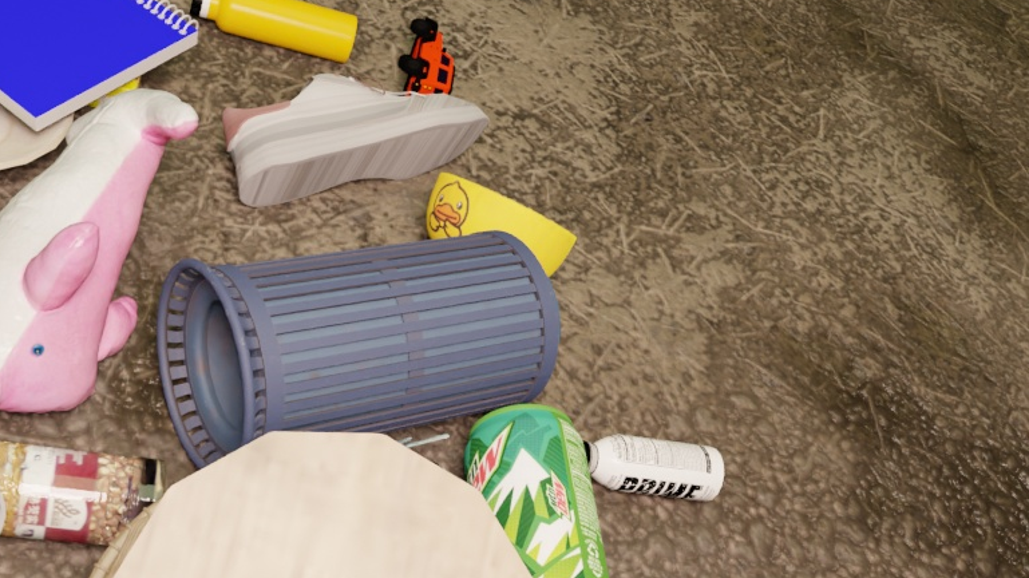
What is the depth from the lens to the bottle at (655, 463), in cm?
89.2
